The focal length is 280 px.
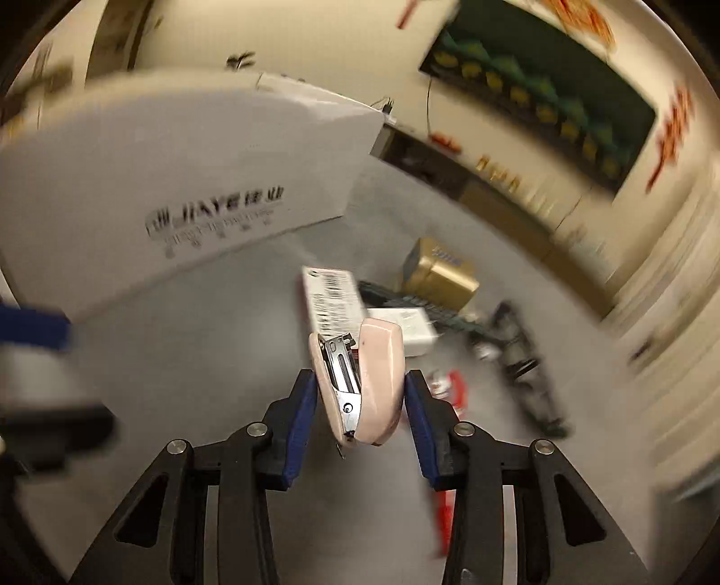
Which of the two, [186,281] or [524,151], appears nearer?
[186,281]

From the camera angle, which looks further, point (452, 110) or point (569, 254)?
point (452, 110)

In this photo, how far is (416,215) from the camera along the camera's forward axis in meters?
0.391

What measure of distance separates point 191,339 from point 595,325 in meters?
0.695

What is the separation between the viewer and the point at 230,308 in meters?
0.173

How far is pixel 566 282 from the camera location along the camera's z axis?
1.279 meters

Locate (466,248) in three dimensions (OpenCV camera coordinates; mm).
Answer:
(159, -84, 381)

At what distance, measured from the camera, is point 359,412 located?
0.108 m

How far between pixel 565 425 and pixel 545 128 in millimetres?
1702

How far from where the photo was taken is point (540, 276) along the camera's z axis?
0.457m

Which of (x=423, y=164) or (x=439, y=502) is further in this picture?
(x=423, y=164)

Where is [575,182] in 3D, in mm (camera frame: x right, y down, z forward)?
(1387, -788, 1229)

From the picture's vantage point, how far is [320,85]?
1.608m

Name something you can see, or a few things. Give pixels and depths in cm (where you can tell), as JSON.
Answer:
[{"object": "small white block", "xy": [410, 331]}, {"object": "gold box", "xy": [439, 275], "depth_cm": 22.3}, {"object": "white box", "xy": [180, 180], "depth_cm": 12.0}, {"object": "grey tabletop", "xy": [203, 360], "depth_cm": 14.2}, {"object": "white barcoded packet", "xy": [333, 297], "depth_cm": 19.3}, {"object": "pink stapler", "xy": [374, 383], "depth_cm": 11.1}]

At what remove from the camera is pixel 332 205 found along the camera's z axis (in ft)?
0.884

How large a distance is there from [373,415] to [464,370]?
5.24 inches

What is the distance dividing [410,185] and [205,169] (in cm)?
43.4

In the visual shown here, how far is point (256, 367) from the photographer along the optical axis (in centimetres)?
15.3
